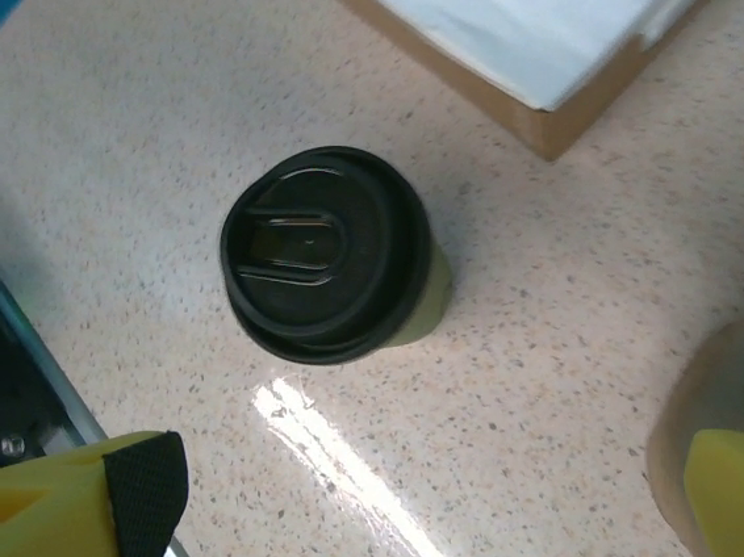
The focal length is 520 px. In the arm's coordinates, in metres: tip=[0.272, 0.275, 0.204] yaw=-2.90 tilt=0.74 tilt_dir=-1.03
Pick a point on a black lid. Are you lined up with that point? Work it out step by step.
Black lid: pixel (325, 241)
Where the gripper would land, going straight down: (525, 412)
Gap right in the picture ≈ -0.060 m
Gap up in the picture ≈ 0.066 m
Picture right, in the arm's axes = (cos(yaw), sin(yaw)) = (cos(-2.90), sin(-2.90)) = (-0.971, -0.239)
Picture up, in the arm's axes = (-sin(yaw), cos(yaw)) = (0.239, -0.971)
Move = gap right × picture right + gap up × picture up = -0.060 × (-0.971, -0.239) + 0.066 × (0.239, -0.971) = (0.074, -0.050) m
New position = tip + move = (0.272, 0.275) + (0.074, -0.050) = (0.346, 0.225) m
Distance to move = √(0.074² + (-0.050)²) = 0.089 m
Lined up (within 0.02 m)? 0.089 ≥ 0.02, so no
